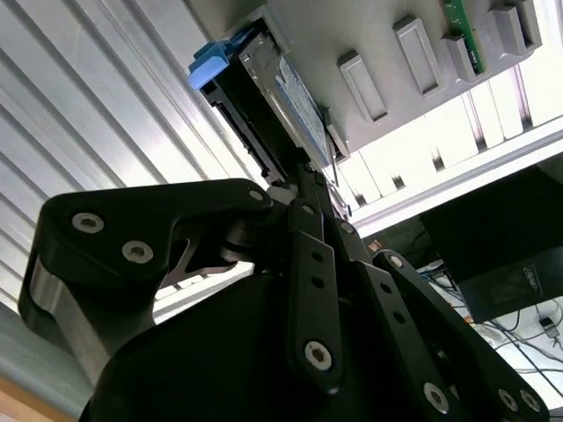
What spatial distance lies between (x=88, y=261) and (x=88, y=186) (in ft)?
1.063

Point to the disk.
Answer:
[295,93]

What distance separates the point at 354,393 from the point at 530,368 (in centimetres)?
190.7

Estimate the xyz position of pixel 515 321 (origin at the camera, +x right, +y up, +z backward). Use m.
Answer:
(0.954, -0.456, -1.395)

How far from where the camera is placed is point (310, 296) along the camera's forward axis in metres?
0.078

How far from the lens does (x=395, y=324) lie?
80mm

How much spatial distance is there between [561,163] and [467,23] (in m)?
1.302

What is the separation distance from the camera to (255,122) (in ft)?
0.496

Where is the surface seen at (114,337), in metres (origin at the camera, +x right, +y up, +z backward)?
(-0.032, -0.025, -0.067)

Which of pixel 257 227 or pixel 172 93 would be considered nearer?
pixel 257 227

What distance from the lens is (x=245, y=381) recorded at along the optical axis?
0.062 meters

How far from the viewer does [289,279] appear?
83 mm

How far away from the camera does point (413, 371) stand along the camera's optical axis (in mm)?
69

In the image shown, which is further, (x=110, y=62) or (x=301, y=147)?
(x=110, y=62)

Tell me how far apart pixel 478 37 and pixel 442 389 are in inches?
10.98

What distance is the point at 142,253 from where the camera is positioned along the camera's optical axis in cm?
7.4

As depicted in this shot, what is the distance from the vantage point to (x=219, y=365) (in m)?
0.063

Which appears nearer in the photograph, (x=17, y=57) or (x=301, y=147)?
(x=301, y=147)
